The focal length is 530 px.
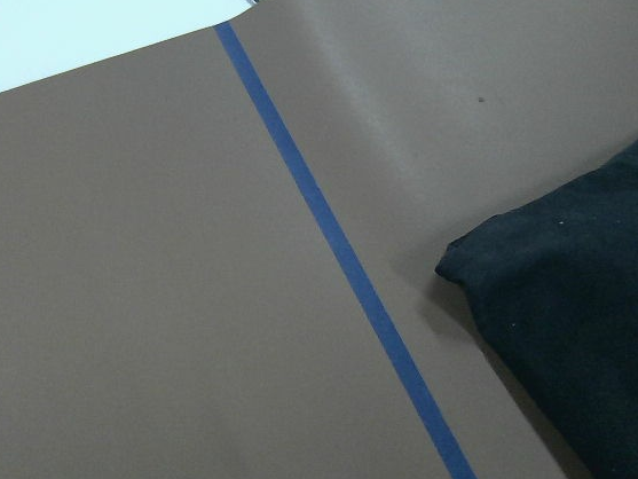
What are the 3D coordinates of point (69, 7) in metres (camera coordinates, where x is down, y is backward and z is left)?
(-0.200, -0.455, 0.215)

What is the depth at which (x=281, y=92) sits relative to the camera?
0.314 meters

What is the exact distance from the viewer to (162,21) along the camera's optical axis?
45.4 cm

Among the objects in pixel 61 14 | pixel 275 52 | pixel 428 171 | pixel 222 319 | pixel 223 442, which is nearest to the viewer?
pixel 223 442

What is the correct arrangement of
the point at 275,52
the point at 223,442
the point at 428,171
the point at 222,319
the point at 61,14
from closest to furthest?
1. the point at 223,442
2. the point at 222,319
3. the point at 428,171
4. the point at 275,52
5. the point at 61,14

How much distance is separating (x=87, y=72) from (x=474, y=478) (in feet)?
0.979

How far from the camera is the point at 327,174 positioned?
29.5 cm

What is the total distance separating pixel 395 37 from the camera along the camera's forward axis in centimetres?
33.6

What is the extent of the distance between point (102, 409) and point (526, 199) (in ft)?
0.796

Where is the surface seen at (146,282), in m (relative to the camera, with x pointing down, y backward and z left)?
(0.021, -0.266, 0.086)

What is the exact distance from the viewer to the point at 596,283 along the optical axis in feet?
0.899

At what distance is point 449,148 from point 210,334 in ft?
0.553

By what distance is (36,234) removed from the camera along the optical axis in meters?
0.271

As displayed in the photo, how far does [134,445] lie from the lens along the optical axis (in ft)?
0.779

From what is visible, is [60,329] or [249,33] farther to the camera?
[249,33]

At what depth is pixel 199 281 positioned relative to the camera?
268mm

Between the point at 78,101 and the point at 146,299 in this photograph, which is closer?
the point at 146,299

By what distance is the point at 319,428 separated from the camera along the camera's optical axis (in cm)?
24.5

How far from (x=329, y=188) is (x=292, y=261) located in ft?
0.155

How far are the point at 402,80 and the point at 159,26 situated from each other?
0.241m

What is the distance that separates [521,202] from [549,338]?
0.077m

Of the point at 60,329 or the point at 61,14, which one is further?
the point at 61,14

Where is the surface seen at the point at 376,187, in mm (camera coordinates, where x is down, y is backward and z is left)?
(-29, -294, -32)
